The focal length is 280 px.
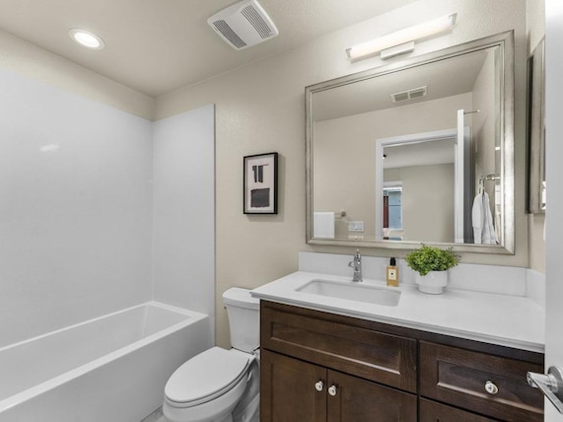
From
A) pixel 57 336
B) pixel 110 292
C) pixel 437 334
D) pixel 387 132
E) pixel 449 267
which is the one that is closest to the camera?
pixel 437 334

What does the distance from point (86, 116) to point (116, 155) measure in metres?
0.34

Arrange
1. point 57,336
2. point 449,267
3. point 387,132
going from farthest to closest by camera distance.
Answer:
point 57,336 > point 387,132 > point 449,267

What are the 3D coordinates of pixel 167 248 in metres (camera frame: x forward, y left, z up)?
(2.46, 1.03, -0.34)

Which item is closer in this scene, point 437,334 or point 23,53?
point 437,334

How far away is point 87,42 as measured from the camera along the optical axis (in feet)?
5.81

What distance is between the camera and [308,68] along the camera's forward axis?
180 centimetres

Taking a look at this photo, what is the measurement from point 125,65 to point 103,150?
674 mm

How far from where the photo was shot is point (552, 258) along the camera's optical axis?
594 mm

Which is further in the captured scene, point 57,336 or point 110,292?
point 110,292

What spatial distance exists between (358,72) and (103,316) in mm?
2546

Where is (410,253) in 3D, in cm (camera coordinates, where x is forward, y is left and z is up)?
(140, -65, -21)

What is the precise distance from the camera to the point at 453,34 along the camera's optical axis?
1.41 m

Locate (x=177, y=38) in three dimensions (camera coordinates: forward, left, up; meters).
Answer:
(1.75, 0.66, 1.10)

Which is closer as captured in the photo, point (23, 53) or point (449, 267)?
point (449, 267)

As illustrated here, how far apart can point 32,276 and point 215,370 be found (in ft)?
4.53

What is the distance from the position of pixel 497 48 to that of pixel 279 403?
191 cm

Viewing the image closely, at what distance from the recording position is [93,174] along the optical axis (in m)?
2.11

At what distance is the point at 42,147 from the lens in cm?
184

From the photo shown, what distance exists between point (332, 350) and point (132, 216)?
80.6 inches

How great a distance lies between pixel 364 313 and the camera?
3.43 feet

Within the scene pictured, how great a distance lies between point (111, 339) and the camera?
2169 mm

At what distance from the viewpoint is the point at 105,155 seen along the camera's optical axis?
2195mm
